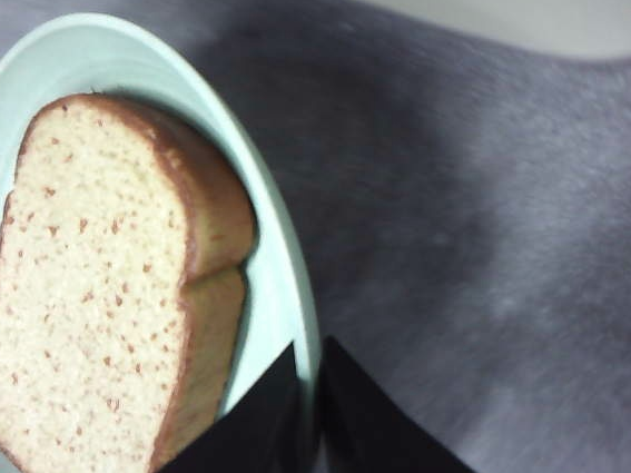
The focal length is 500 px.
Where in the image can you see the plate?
(281, 301)

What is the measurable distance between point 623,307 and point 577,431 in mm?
37

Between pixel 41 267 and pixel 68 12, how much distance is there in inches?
6.70

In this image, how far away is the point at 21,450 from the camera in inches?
6.96

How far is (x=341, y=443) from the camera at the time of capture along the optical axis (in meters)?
0.09

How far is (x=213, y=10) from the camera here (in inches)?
8.68

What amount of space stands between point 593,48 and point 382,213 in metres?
0.08

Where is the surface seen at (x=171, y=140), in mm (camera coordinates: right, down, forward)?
(-38, -25, 132)

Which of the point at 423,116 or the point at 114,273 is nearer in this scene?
the point at 114,273

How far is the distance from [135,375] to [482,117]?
0.13 metres

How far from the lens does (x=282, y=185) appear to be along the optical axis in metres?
0.19

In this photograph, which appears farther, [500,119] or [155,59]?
[500,119]

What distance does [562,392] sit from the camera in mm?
144

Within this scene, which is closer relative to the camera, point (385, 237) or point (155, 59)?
point (155, 59)

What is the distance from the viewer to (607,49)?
13.0 cm

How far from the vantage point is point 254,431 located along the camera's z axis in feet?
0.26

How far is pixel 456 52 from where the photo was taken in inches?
6.77

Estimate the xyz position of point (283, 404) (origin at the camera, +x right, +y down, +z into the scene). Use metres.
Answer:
(-0.006, 0.030, 0.089)
